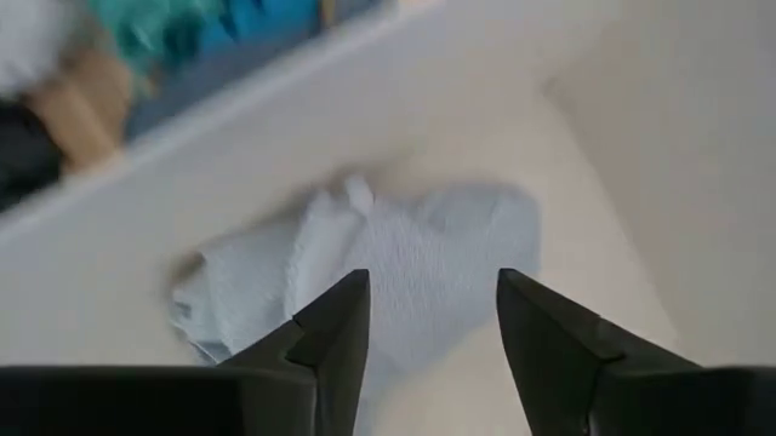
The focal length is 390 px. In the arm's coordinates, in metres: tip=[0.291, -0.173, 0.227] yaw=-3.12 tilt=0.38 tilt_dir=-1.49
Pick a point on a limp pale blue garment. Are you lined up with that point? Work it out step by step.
Limp pale blue garment: pixel (400, 273)
Spot straight below the gripper: (414, 252)
Offset right in the picture ≈ -0.008 m
Offset up in the picture ≈ -0.014 m
Picture right, in the arm's axes = (cos(yaw), sin(yaw)) = (cos(-3.12), sin(-3.12)) = (-1.000, -0.022)
Picture up, in the arm's axes = (-sin(yaw), cos(yaw)) = (0.022, -1.000)
Move = offset right × picture right + offset up × picture up = -0.008 × (-1.000, -0.022) + (-0.014) × (0.022, -1.000) = (0.008, 0.014) m
New position = tip + move = (0.291, -0.173) + (0.008, 0.014) = (0.299, -0.159) m
Length of the move = √(0.008² + 0.014²) = 0.016 m
Lined up (within 0.02 m)? 0.016 < 0.02, so yes
